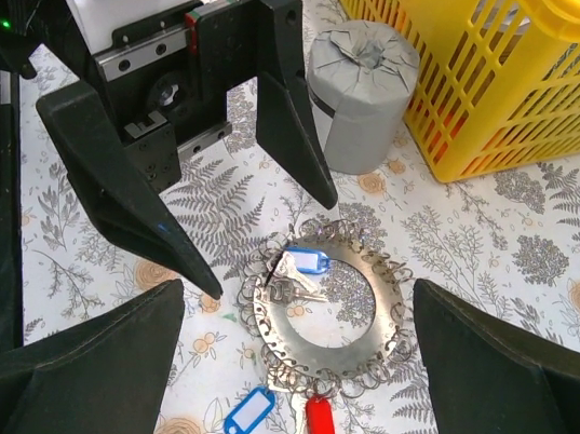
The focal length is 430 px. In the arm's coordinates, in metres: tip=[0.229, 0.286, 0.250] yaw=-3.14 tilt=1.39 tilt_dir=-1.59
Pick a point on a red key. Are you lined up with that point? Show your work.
Red key: pixel (320, 421)
Where the gripper would land if lowered straight down: (267, 394)
Gap right in the picture ≈ 0.043 m
Gap up in the picture ≈ -0.021 m
Picture right, in the arm's axes = (cos(yaw), sin(yaw)) = (cos(-3.14), sin(-3.14)) = (-1.000, -0.002)
Picture up, in the arm's axes = (-sin(yaw), cos(yaw)) = (0.002, -1.000)
Move = gap right · picture right + gap up · picture up = 0.043 · (-1.000, -0.002) + (-0.021) · (0.002, -1.000) = (-0.043, 0.021) m
Goal = tip + move = (0.229, 0.286) + (-0.043, 0.021) = (0.186, 0.307) m
Distance to move = √((-0.043)² + 0.021²) = 0.048 m
Lined up (within 0.02 m)? 0.048 ≥ 0.02, so no
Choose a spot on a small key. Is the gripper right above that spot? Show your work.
Small key: pixel (298, 399)
Where the gripper would land if lowered straight down: (267, 394)
Gap right in the picture ≈ 0.026 m
Gap up in the picture ≈ -0.003 m
Picture right, in the arm's axes = (cos(yaw), sin(yaw)) = (cos(-3.14), sin(-3.14)) = (-1.000, -0.002)
Picture up, in the arm's axes = (-sin(yaw), cos(yaw)) = (0.002, -1.000)
Move = gap right · picture right + gap up · picture up = 0.026 · (-1.000, -0.002) + (-0.003) · (0.002, -1.000) = (-0.026, 0.003) m
Goal = tip + move = (0.229, 0.286) + (-0.026, 0.003) = (0.203, 0.289) m
Distance to move = √((-0.026)² + 0.003²) = 0.026 m
Lined up (within 0.02 m)? 0.026 ≥ 0.02, so no
